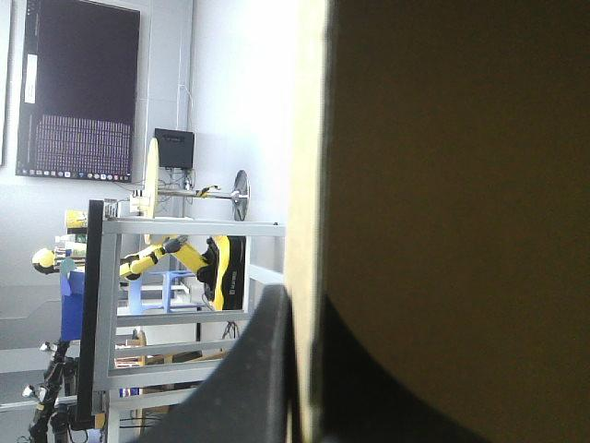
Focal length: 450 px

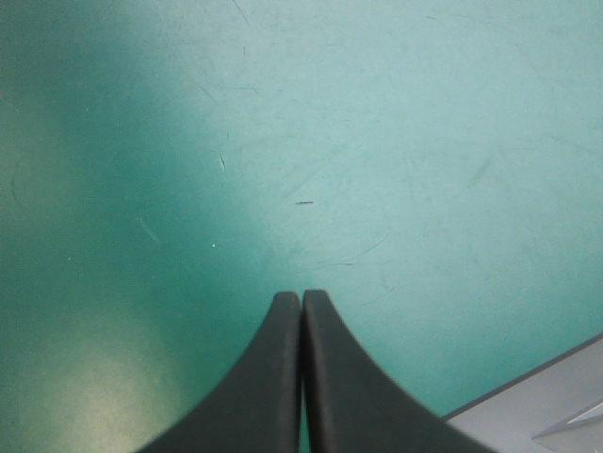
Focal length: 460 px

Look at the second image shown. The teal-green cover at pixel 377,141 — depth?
Maybe 0.24 meters.

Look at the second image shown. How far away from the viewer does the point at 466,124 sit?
The camera is 0.25 meters from the point at 466,124.

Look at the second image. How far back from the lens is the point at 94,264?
The camera is 0.22 meters from the point at 94,264.

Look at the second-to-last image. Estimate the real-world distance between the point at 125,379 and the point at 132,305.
About 2.48 meters, straight-line.

